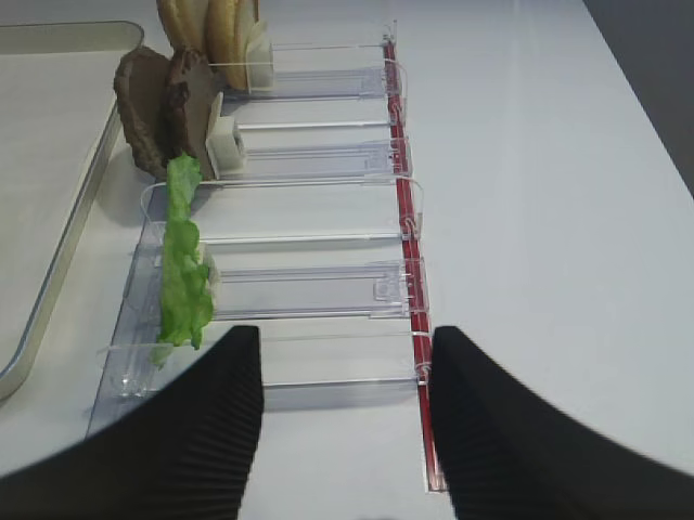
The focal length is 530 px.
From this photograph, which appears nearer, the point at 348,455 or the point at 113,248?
the point at 348,455

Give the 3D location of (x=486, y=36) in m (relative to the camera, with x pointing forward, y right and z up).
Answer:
(0.510, 0.131, 0.199)

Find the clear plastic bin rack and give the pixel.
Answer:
(326, 286)

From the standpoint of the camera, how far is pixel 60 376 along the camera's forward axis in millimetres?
308

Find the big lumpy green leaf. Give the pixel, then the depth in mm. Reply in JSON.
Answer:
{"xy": [183, 267], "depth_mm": 240}

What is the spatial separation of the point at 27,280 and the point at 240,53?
22.3 centimetres

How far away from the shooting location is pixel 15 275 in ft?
1.144

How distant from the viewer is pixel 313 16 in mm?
539

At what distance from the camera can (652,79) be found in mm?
515

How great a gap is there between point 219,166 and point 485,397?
1.088ft

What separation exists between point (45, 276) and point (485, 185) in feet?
1.012

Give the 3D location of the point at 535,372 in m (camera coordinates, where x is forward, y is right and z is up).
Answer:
(0.303, 0.105, -0.073)

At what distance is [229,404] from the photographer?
3.66 inches

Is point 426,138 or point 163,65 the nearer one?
point 163,65

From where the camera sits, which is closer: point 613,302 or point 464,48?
point 613,302

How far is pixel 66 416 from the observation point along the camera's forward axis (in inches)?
11.58

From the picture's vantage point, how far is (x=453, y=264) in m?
0.349

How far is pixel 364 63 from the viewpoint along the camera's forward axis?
19.23 inches

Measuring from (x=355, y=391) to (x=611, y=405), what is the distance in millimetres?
139
